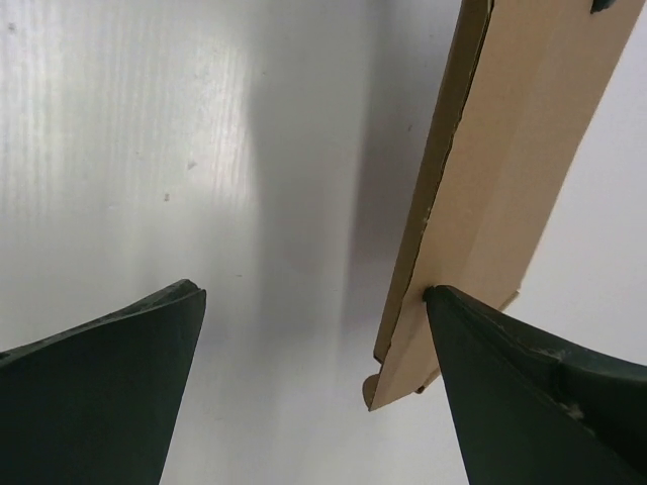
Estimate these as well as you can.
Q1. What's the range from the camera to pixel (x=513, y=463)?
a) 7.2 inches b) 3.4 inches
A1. b

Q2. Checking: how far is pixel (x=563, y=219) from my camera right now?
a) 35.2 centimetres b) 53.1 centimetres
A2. a

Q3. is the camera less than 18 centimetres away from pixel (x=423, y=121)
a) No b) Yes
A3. a

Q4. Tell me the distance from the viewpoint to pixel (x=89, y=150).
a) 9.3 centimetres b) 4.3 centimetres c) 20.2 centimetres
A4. c

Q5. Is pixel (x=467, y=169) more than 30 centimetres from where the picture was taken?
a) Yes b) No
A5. b

